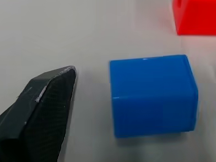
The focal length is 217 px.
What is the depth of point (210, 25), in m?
0.121
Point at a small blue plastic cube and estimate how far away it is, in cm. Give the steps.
Pixel: (152, 93)
Endpoints: (112, 99), (198, 92)
Span in the image = √((198 − 112)² + (99 − 92)²) = 86 px
Actual span ≈ 3.2 cm
Distance from the camera = focal length × actual span ÷ span in the image = 217 × 3.2 ÷ 86 = 8.1 cm
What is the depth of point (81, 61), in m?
0.116
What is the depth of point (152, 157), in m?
0.090
